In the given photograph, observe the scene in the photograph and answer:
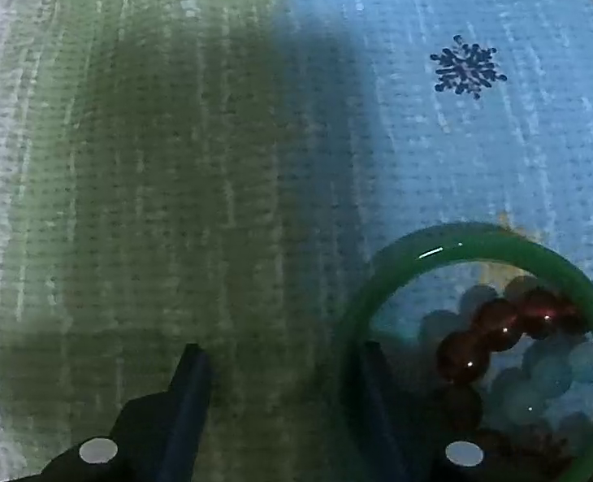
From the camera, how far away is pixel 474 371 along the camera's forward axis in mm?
111

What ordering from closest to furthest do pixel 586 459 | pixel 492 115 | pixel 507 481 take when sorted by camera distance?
pixel 507 481, pixel 586 459, pixel 492 115

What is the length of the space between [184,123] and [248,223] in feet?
0.12

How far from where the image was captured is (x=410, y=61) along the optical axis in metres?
0.14

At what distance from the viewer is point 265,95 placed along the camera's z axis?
139 millimetres

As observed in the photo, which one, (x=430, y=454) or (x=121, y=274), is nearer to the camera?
(x=430, y=454)

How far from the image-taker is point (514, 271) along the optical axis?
0.12 m

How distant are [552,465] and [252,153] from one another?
0.384 feet

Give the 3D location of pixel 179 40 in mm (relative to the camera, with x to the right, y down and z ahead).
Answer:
(-36, -63, 145)

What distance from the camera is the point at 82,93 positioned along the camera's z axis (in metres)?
0.14

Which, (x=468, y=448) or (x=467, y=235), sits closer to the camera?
(x=468, y=448)

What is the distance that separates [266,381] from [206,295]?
26 mm

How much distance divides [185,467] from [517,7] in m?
0.16

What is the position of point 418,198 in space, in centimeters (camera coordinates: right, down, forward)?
(3.2, -1.1, 12.9)

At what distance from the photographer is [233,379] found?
0.12 meters

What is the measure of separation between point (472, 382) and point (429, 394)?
11 millimetres

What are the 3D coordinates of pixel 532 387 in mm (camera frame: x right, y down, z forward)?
(61, 38, 115)

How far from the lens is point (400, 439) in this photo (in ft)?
0.27

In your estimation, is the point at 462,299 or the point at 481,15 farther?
the point at 481,15

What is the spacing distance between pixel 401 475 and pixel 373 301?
5.2cm

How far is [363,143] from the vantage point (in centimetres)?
13.4

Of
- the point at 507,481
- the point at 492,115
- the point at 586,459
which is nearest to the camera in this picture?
the point at 507,481

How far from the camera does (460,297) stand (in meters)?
0.12
